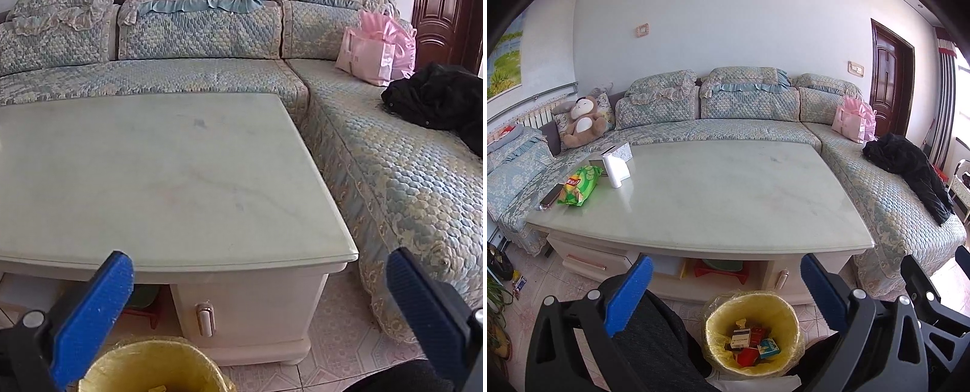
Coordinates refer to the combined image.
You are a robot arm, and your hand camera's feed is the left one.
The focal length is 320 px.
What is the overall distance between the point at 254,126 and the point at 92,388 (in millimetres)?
678

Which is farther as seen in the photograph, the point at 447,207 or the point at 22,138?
the point at 22,138

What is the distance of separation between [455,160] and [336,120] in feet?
1.377

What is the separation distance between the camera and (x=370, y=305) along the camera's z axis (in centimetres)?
87.5

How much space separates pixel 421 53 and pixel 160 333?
2.958 m

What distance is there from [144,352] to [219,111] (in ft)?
2.030

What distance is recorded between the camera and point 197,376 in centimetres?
51.3

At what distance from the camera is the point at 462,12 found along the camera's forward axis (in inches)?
81.77

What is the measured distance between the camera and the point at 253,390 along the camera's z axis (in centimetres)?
67.3

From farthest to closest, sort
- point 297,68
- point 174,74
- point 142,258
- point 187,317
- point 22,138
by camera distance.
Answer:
point 297,68 → point 174,74 → point 22,138 → point 187,317 → point 142,258

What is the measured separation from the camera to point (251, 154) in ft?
2.150

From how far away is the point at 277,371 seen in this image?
71.5 centimetres

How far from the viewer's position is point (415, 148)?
82.9 cm

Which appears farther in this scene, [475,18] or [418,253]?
[475,18]

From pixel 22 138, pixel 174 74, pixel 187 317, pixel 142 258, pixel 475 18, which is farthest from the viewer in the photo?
pixel 475 18

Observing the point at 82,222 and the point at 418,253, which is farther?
the point at 418,253

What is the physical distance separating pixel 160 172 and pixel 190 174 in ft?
0.195

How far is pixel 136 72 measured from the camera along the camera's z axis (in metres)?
1.342

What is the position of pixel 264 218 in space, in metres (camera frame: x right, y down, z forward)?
(0.036, 0.035, 0.498)

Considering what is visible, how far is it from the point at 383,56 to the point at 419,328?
150.3cm

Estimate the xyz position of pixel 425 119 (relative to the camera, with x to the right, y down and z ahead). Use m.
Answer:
(0.655, -0.262, 0.960)

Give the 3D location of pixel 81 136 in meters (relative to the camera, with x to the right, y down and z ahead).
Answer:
(-0.397, -0.137, 0.695)

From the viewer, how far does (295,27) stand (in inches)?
62.31
